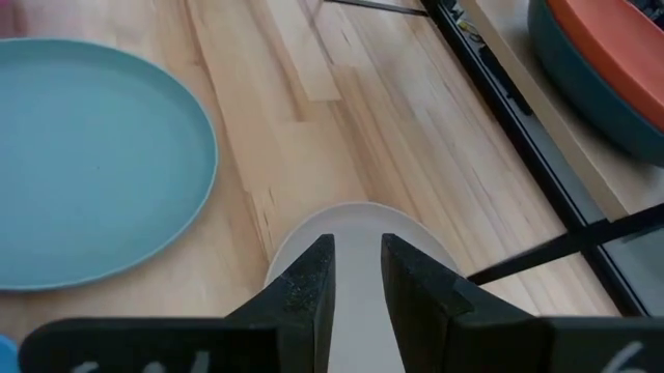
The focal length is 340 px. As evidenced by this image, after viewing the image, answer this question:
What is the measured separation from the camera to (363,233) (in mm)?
300

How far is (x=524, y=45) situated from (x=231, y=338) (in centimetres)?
30.7

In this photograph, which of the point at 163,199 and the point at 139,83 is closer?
the point at 163,199

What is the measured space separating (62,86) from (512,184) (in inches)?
18.63

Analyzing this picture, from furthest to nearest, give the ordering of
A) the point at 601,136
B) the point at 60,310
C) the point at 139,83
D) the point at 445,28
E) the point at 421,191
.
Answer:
1. the point at 445,28
2. the point at 421,191
3. the point at 139,83
4. the point at 601,136
5. the point at 60,310

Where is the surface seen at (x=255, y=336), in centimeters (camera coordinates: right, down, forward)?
(-0.8, 1.5, 3.5)

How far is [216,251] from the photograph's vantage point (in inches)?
9.55

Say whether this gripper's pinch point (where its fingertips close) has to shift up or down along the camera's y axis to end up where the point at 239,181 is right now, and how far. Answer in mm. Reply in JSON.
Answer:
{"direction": "up", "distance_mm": 24}

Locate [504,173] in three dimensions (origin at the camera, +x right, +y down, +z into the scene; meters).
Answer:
(0.224, -0.019, 0.432)

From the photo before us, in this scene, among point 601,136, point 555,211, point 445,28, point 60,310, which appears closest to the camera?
point 60,310

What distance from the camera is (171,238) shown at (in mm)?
224

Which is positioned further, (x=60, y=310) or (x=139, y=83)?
(x=139, y=83)

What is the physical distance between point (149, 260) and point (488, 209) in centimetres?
34.3

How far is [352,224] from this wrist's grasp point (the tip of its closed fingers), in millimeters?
192

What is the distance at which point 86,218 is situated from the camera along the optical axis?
0.219 metres

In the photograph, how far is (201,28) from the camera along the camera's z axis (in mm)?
338

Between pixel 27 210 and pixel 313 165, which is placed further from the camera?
pixel 313 165

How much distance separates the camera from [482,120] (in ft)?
1.542

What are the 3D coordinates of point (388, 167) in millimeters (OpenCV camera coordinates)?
(60, -22, 352)

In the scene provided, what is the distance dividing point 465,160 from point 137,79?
14.03 inches

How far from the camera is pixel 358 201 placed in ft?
1.034

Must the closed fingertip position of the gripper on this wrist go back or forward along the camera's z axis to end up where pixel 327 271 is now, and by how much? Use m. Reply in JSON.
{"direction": "back", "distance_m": 0.030}

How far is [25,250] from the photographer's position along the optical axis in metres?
0.197

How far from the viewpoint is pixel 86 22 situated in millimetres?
289

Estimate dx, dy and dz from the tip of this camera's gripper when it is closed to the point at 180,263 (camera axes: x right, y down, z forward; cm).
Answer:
(-11.4, 3.3, 11.9)

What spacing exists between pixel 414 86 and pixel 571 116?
9.23 inches

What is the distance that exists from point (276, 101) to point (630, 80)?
0.268 meters
